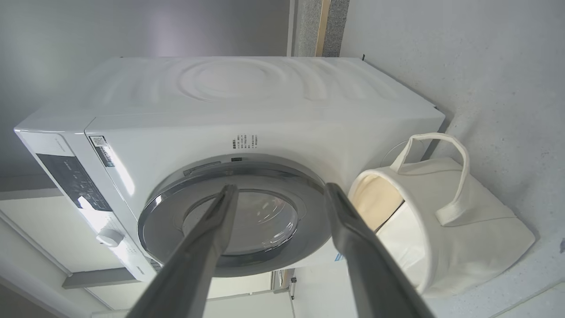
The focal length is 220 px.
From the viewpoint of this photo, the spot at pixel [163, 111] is 0.406 meters away.
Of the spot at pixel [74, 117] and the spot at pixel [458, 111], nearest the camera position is the spot at pixel [74, 117].
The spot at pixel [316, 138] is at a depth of 0.432 meters.
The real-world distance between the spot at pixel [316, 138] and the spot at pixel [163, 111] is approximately 0.296 meters.
